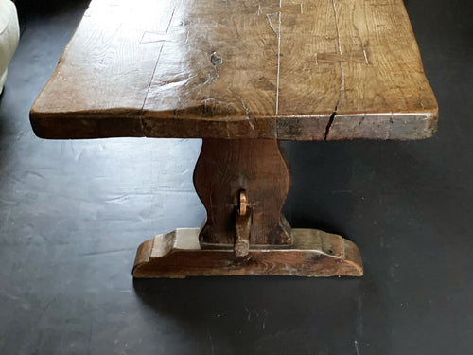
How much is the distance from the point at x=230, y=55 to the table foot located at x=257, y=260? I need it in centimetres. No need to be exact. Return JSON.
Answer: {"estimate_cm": 63}
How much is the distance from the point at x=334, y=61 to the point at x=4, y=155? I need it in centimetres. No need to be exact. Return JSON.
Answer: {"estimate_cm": 135}
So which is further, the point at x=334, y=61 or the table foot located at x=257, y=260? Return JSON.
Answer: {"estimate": "table foot located at x=257, y=260"}
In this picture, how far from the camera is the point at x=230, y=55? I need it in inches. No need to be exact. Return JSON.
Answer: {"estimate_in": 67}
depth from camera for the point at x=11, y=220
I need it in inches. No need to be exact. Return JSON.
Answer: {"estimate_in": 89}
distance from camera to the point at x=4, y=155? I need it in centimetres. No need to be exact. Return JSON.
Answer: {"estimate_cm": 251}
